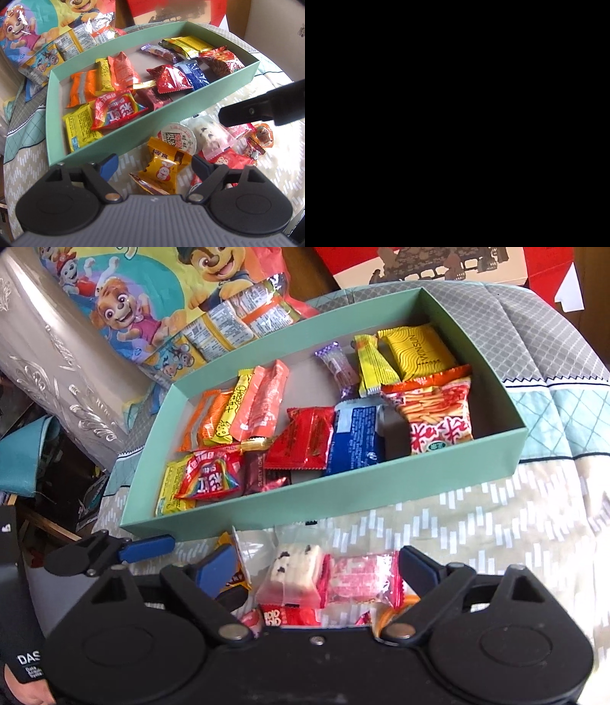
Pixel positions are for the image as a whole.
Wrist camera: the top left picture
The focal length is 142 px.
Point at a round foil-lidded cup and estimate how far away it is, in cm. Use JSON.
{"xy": [179, 138], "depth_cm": 16.8}
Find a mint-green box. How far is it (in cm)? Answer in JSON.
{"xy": [57, 113], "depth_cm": 20.8}
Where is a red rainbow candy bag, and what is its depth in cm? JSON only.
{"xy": [116, 112], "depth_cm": 19.4}
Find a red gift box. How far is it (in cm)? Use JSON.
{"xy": [171, 9], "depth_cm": 39.3}
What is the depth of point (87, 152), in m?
0.142
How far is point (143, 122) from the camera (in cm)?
15.3
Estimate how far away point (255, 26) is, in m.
0.779
